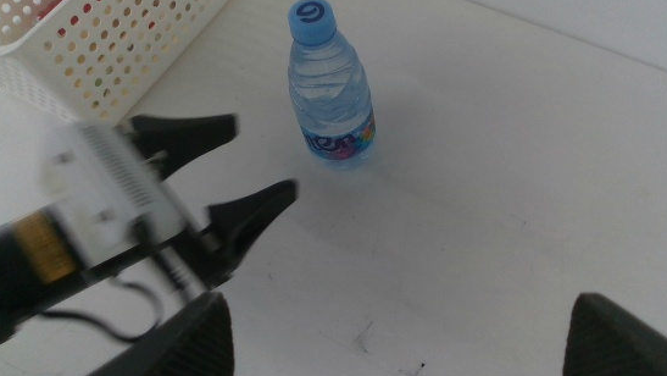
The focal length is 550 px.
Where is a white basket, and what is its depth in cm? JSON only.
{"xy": [82, 60], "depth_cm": 47.6}
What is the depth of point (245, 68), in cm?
58.1
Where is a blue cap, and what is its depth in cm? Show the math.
Position in the image: (310, 16)
Endpoints: (291, 27), (333, 16)
Span in the image = √((333 − 291)² + (27 − 16)²) = 43 px
Real span ≈ 3.1 cm
Depth = focal length × real span / span in the image = 550 × 3.1 / 43 = 39.7 cm
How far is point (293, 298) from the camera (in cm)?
45.3
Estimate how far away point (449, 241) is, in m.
0.468
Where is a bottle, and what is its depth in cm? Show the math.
Position in the image: (326, 73)
Endpoints: (290, 92), (365, 73)
Span in the image = √((365 − 290)² + (92 − 73)²) = 77 px
Real span ≈ 6.2 cm
Depth = focal length × real span / span in the image = 550 × 6.2 / 77 = 44.3 cm
